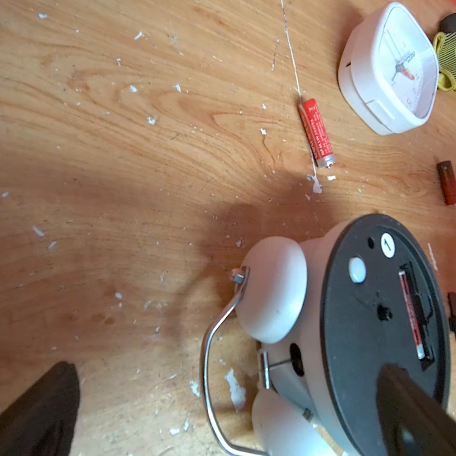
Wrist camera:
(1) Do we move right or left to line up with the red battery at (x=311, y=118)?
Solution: Right.
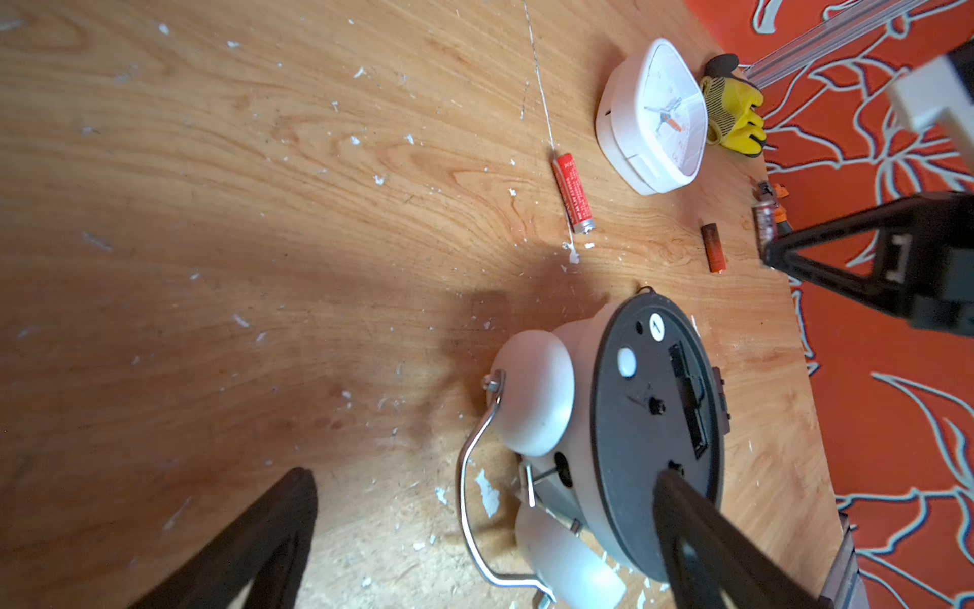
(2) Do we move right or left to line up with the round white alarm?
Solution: Right.
